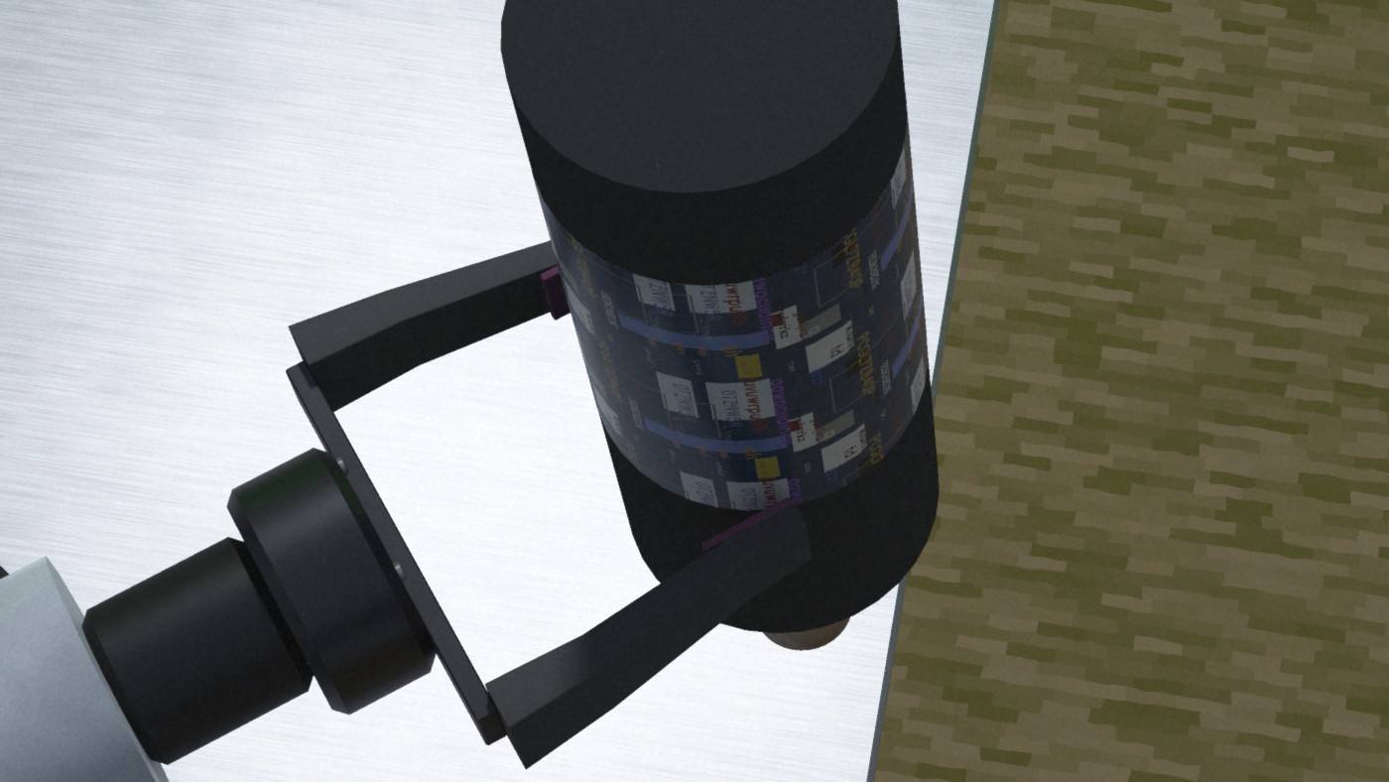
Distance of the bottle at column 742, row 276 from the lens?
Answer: 74.8 centimetres
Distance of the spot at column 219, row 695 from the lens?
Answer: 83.2 centimetres
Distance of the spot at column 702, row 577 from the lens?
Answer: 83.3 centimetres
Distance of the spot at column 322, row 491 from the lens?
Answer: 83.2 centimetres
